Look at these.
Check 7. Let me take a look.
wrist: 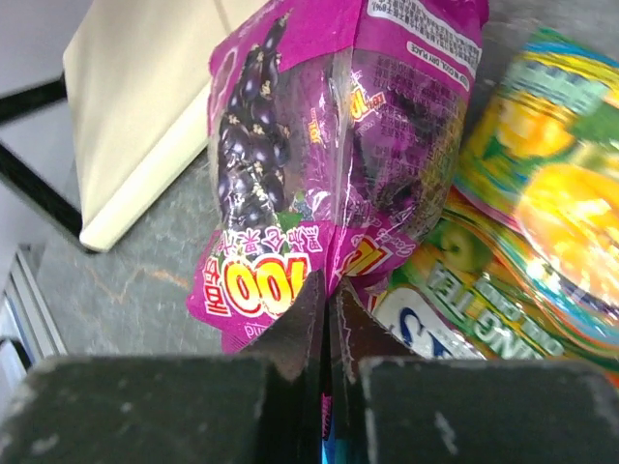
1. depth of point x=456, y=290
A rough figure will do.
16 cm.
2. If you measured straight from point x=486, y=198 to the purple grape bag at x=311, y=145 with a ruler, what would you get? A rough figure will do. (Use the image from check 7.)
7 cm.
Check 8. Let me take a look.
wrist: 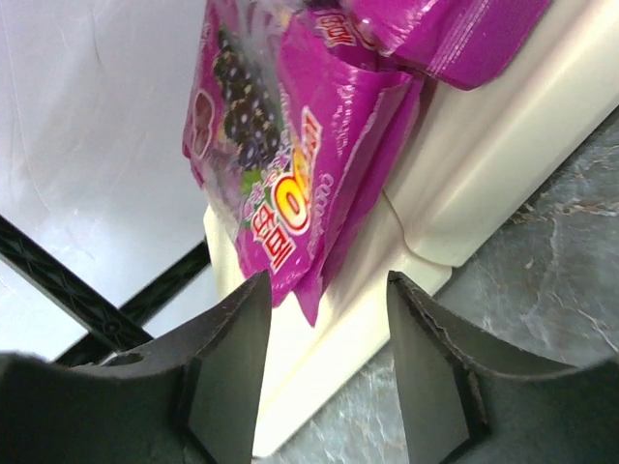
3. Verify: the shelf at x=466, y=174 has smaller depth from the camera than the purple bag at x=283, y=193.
Yes.
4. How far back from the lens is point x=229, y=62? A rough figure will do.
22 cm.
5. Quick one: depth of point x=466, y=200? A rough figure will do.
15 cm.
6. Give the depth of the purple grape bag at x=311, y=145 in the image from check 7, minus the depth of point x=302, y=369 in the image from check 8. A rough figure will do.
-11 cm.
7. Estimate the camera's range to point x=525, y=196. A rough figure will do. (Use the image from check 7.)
14 cm.
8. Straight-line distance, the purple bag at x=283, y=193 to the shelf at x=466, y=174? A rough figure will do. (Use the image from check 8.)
8 cm.
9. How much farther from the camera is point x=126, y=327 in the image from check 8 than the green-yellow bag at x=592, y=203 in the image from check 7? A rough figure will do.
23 cm.
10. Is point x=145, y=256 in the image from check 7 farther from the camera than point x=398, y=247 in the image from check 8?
Yes.
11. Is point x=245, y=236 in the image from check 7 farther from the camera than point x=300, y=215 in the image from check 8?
No.
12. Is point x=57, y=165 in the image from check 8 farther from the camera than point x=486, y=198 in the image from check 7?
Yes.
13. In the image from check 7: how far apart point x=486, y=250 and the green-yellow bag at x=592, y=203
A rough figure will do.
4 cm.
